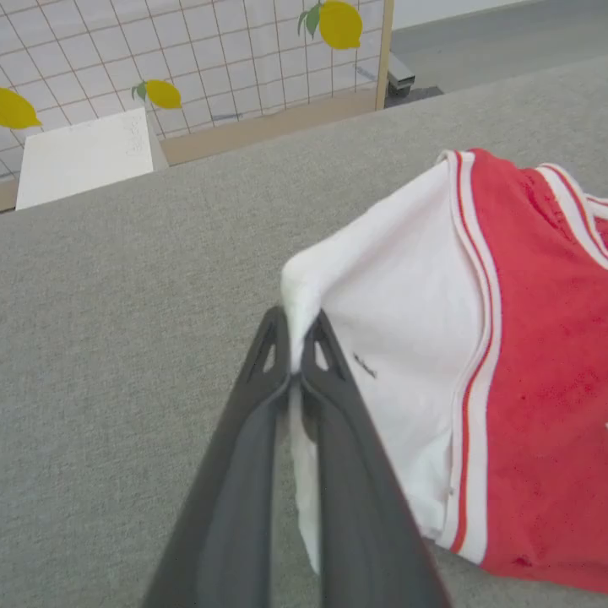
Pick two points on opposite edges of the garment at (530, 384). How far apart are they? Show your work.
True size ~ 18.3 cm
Edges: (517, 576), (546, 165)
Apparent size = sqrt((546 - 517)**2 + (576 - 165)**2) = 412 px
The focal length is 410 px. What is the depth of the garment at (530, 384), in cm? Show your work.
Distance = focal length * true size / apparent size = 410 * 18.3 / 412 = 18.2 cm
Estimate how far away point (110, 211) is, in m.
0.290
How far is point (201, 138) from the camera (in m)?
0.820
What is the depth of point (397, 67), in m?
0.829
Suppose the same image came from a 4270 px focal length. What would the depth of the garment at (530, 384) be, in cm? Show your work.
Distance = focal length * true size / apparent size = 4270 * 18.3 / 412 = 189.7 cm
